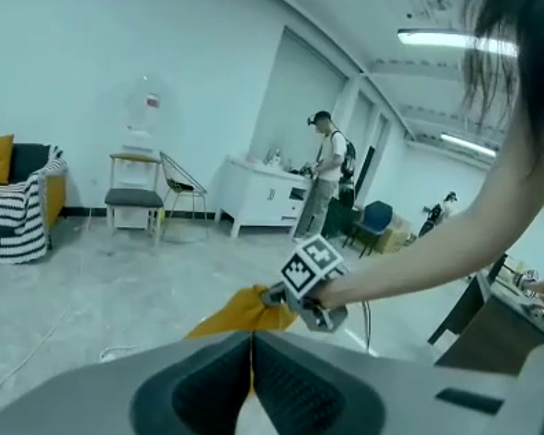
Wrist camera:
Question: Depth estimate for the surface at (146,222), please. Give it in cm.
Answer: 165.0 centimetres

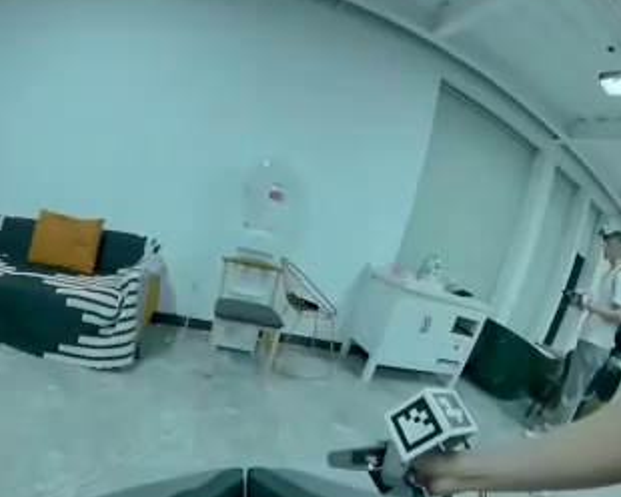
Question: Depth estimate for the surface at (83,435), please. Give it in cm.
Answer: 79.5 centimetres

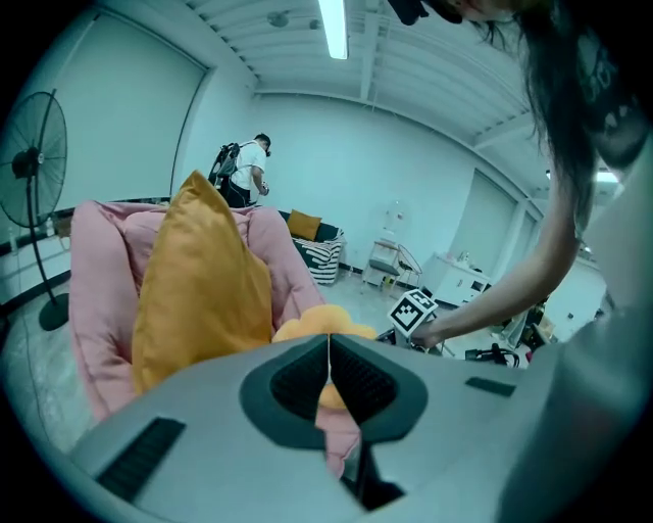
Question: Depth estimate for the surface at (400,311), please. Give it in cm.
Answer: 28.7 centimetres

